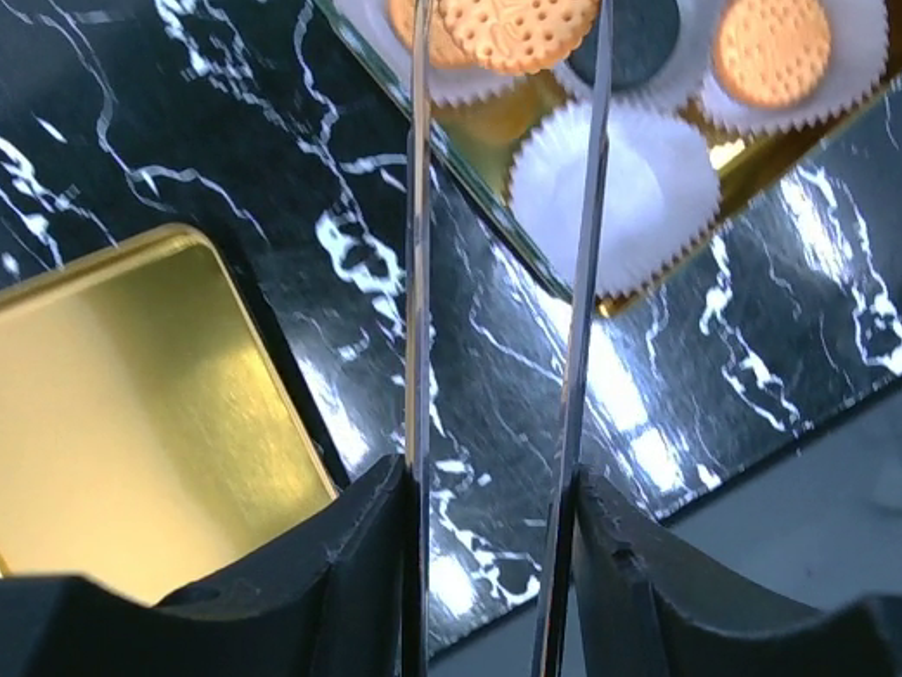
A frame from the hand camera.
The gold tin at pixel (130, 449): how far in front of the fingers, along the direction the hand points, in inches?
3.8 in
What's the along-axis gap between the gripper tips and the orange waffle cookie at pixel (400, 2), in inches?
7.8 in
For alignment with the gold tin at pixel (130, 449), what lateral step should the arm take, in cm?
left 16.8 cm
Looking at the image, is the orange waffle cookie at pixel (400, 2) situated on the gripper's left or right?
left
